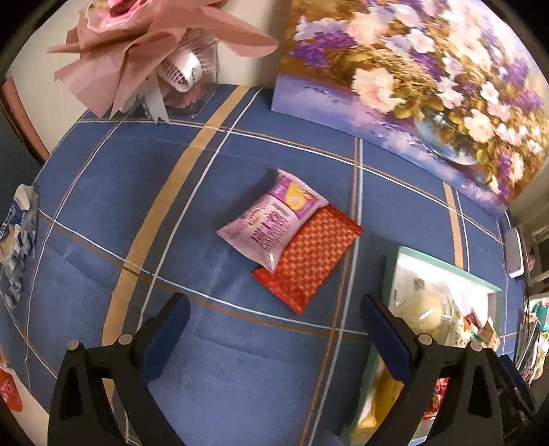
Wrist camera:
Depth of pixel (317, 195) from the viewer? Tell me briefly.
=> Pixel (317, 195) appears at a camera distance of 22.3 centimeters.
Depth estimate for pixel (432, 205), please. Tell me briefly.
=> In camera coordinates, pixel (432, 205) has a depth of 27.3 centimeters.
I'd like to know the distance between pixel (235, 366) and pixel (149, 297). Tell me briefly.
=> The straight-line distance between pixel (235, 366) and pixel (149, 297) is 11.0 centimeters.
